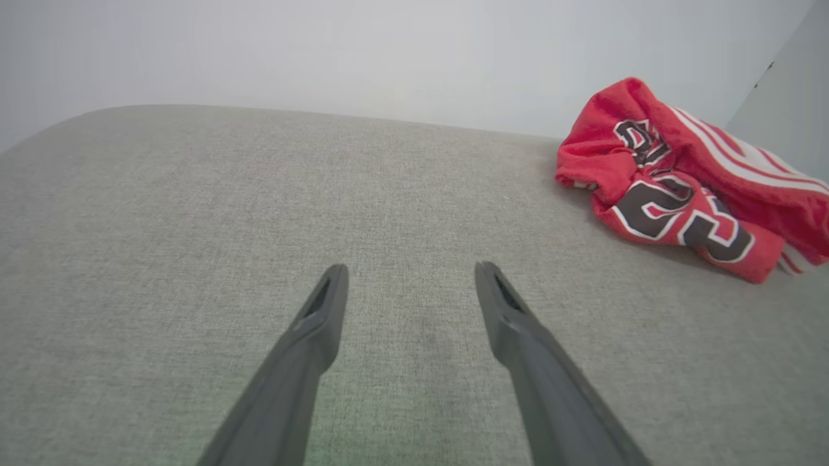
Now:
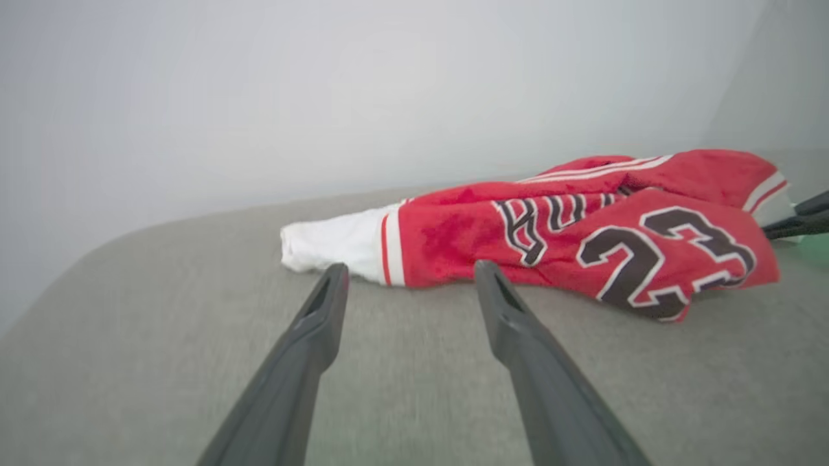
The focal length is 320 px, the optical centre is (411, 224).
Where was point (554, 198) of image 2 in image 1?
moved
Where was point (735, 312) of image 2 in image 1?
[677, 263]
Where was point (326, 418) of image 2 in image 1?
[272, 269]
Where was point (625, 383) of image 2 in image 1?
[558, 292]
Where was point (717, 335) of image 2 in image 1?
[655, 275]
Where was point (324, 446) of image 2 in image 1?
[263, 289]
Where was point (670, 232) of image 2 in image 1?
moved
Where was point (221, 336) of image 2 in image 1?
[187, 196]
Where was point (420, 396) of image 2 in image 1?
[364, 267]
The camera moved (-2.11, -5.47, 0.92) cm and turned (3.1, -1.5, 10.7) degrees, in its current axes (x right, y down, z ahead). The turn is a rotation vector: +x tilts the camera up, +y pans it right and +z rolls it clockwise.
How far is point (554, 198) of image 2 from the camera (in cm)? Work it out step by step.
In image 1: it moved, so can't triangulate
Depth ≈ 22.5 cm
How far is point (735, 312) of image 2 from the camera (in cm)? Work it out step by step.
In image 1: (677, 263)
Lens distortion: too large to triangulate
Depth ≈ 19.8 cm
